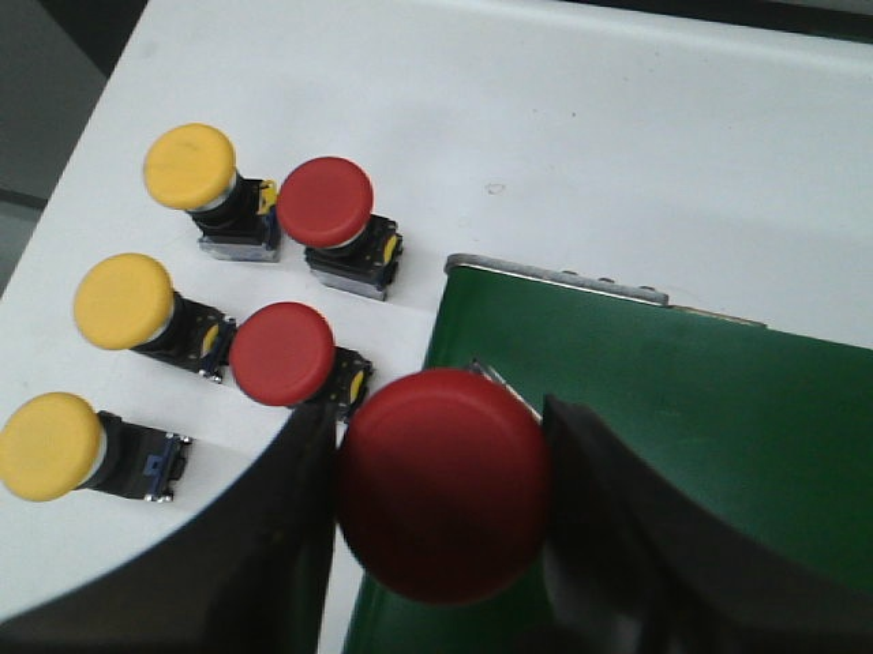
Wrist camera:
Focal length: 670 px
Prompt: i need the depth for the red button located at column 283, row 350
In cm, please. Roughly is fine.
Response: 24 cm

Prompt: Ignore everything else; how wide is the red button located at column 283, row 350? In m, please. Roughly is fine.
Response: 0.04 m

